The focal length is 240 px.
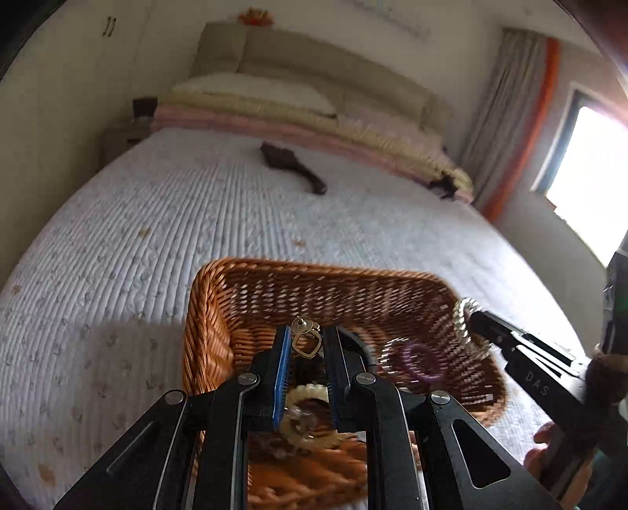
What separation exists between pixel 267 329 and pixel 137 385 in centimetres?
13.1

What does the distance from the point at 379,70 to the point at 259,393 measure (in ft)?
5.857

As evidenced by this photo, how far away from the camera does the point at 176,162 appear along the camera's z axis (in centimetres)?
46.2

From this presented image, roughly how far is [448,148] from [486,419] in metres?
2.289

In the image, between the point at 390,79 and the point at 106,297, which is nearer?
the point at 106,297

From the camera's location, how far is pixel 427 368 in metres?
0.212

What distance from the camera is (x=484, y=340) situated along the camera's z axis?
15.3cm

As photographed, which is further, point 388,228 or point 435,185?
point 435,185

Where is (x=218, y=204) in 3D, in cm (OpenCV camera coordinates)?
(-14.8, -10.5, 37.2)

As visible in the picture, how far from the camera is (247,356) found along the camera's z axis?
0.190 metres

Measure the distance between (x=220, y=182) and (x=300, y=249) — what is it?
235 millimetres

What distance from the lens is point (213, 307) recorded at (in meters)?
0.173

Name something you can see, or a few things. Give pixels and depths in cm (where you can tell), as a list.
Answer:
- wicker basket [204, 314]: 14.9 cm
- window [589, 165]
- purple coil hair tie [420, 359]
- small gold earring [305, 340]

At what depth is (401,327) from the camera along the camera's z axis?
271mm

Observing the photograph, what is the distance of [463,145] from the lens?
5.590ft

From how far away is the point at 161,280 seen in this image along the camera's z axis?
0.746ft

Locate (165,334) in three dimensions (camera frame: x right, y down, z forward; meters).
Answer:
(-0.130, 0.060, 0.187)
